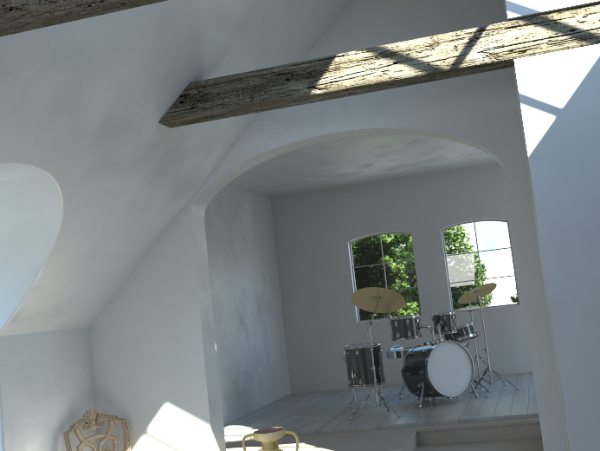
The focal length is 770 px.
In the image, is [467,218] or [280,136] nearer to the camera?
[280,136]

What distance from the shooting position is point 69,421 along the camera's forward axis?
6.21 m

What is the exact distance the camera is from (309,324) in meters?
11.4

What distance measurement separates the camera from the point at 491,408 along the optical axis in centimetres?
781

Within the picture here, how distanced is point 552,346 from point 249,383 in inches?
204

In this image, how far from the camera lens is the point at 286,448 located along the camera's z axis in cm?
724

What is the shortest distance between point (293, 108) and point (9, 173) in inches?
95.8

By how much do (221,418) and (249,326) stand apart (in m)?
3.73

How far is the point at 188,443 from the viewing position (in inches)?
249

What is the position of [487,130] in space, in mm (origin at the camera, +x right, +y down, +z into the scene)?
(1428, -724, 5782)

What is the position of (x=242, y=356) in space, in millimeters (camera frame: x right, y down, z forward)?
(-721, 1655, 9852)

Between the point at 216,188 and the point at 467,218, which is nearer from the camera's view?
the point at 216,188

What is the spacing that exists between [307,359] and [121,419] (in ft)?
17.2

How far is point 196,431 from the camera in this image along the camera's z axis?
20.7 feet

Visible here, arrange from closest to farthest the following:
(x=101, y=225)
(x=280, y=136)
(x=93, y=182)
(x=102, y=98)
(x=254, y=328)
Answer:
1. (x=102, y=98)
2. (x=93, y=182)
3. (x=101, y=225)
4. (x=280, y=136)
5. (x=254, y=328)

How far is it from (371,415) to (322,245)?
3.61 meters

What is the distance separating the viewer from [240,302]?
32.8 ft

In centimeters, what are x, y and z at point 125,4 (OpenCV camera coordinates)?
(-72, -92, 322)

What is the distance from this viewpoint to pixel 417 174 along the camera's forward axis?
1103 centimetres

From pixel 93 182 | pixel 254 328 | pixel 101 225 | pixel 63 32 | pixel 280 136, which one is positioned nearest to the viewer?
pixel 63 32

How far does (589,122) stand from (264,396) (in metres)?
7.02

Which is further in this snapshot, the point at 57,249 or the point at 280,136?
the point at 280,136

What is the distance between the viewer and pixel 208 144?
19.7ft
